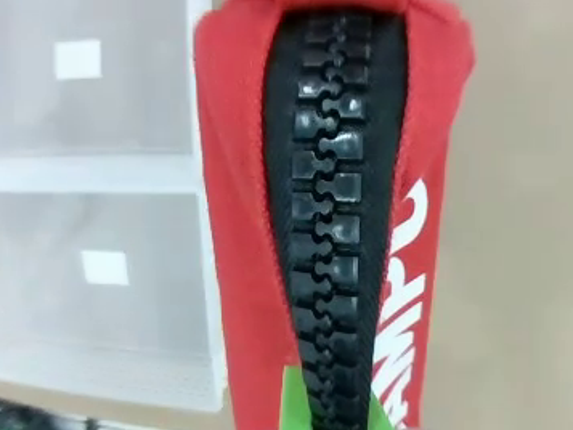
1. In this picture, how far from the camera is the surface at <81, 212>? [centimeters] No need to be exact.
57 centimeters.
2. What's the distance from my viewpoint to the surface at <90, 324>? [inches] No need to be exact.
Roughly 24 inches.
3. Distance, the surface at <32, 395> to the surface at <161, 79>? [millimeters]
It comes to 428 millimeters.
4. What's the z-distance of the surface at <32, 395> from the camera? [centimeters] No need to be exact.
That's 66 centimeters.
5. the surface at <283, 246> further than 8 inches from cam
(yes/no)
no
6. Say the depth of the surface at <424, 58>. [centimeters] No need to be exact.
Somewhere near 11 centimeters.
